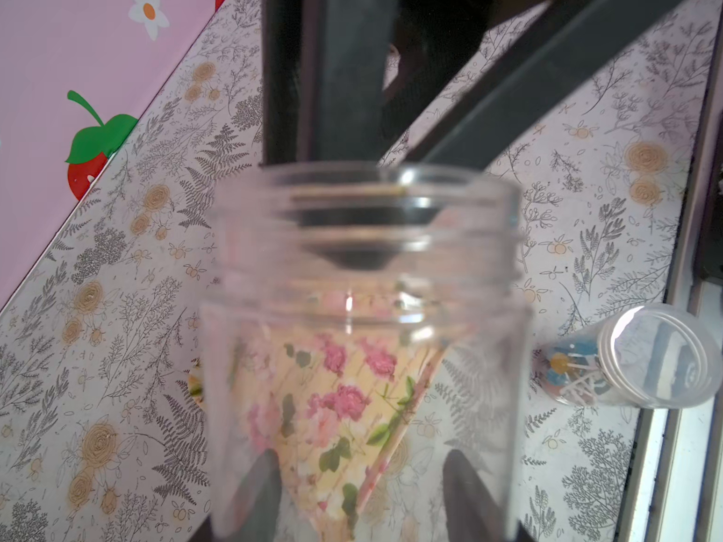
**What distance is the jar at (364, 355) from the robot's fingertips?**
6.6 cm

